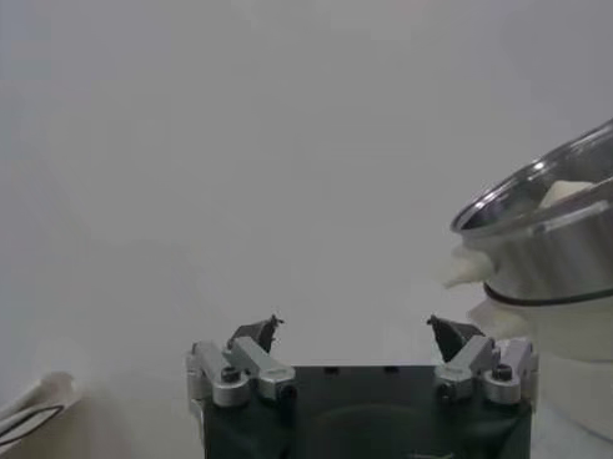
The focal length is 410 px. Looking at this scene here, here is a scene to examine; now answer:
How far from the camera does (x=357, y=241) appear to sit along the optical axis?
0.609m

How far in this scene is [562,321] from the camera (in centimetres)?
29.2

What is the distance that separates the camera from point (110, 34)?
59.4cm

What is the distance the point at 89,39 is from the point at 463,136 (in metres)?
0.549

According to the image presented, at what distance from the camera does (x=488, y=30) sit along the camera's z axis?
0.545 meters

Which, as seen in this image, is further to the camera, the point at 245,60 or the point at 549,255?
the point at 245,60

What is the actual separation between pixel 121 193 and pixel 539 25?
63.9cm

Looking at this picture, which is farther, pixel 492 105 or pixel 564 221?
pixel 492 105

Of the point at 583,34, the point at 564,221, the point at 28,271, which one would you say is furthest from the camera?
the point at 28,271

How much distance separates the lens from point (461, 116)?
56.7 centimetres

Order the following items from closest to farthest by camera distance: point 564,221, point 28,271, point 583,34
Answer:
point 564,221 → point 583,34 → point 28,271

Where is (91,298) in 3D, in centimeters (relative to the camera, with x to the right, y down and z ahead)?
(-33.2, 10.7, 65.5)

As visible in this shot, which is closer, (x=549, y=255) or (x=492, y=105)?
(x=549, y=255)

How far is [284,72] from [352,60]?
3.85 inches

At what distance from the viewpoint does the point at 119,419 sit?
67.5cm

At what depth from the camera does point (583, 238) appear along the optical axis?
0.851ft

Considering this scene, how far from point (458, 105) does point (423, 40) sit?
10.1cm

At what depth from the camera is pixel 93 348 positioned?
66.3 centimetres

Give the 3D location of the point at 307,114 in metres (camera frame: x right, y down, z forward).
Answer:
(0.003, -0.164, 0.587)

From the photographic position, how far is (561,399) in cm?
33.7

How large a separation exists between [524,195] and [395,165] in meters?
0.187

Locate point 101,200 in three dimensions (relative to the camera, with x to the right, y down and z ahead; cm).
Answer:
(-30.5, -4.4, 63.1)

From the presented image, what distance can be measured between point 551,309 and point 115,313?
0.603 m
